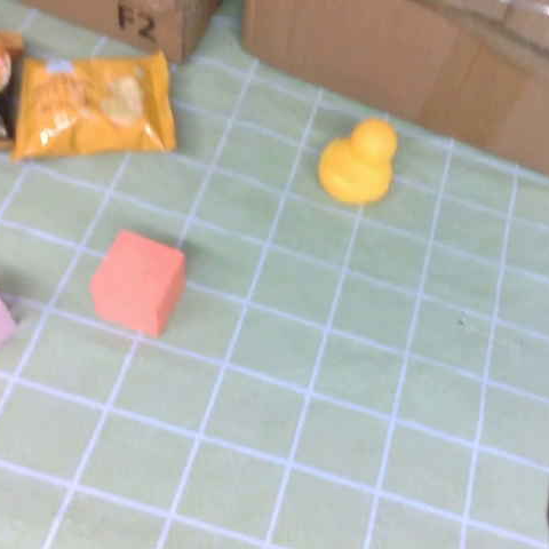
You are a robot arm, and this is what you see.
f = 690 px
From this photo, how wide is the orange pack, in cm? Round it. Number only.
6

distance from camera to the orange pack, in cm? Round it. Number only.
40

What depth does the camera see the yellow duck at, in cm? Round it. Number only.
42

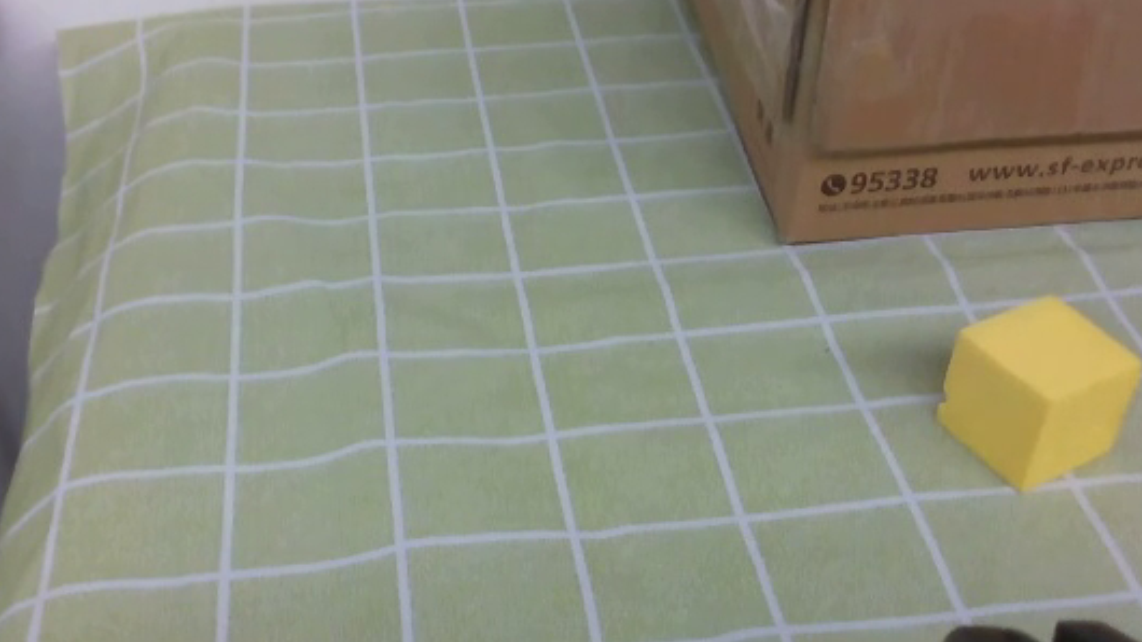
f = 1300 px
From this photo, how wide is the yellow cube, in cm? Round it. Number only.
6

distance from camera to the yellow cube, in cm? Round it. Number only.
36

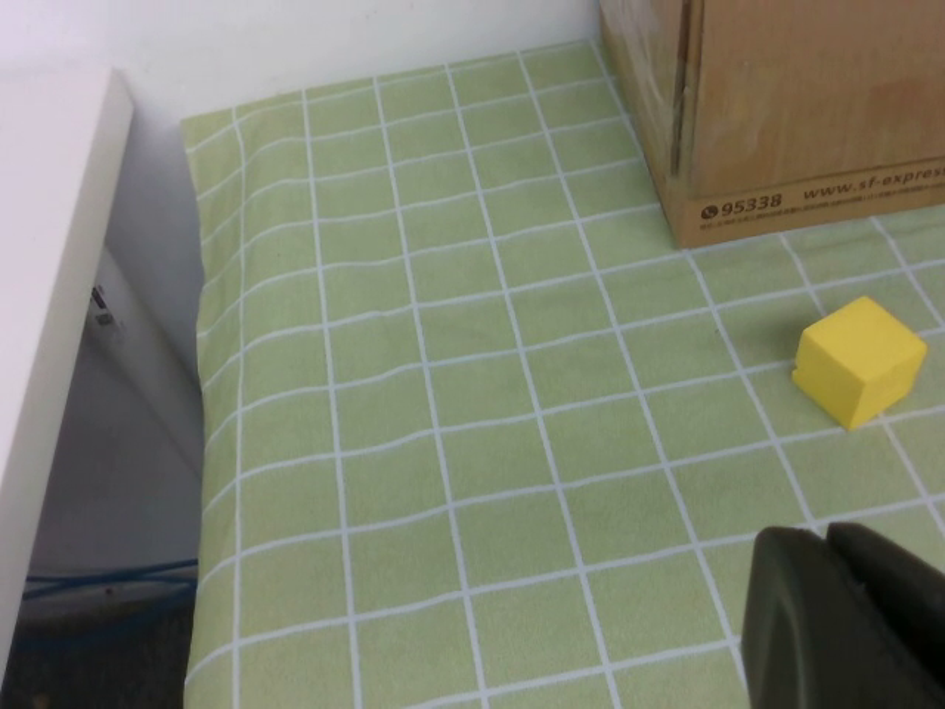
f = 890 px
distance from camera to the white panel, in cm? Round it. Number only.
47

